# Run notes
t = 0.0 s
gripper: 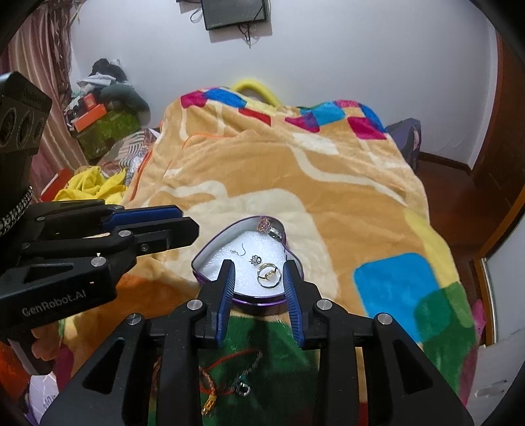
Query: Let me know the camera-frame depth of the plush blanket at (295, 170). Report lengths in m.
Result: 0.283 m.
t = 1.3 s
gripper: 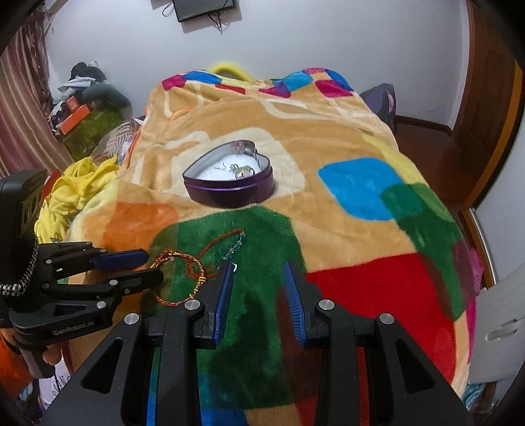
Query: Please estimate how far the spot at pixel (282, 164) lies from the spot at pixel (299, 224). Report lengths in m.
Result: They're about 0.107 m apart.
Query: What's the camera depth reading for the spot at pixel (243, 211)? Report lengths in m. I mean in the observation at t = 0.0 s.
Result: Roughly 0.263 m from the viewpoint.
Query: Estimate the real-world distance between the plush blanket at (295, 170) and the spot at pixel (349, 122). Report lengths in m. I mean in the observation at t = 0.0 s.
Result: Around 0.410 m.
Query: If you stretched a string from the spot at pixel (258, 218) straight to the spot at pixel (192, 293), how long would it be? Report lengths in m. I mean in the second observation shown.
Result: About 0.090 m.
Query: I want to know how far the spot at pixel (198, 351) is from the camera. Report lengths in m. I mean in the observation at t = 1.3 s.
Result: 0.121 m, roughly.
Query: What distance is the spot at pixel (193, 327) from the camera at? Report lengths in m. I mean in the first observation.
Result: Estimated at 0.065 m.
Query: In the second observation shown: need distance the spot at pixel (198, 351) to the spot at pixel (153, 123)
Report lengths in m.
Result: About 0.644 m apart.
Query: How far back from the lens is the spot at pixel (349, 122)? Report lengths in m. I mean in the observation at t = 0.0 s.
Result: It's about 0.535 m away.
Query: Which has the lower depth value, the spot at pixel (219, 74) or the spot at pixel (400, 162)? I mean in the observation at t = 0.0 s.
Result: It looks like the spot at pixel (400, 162) is nearer.
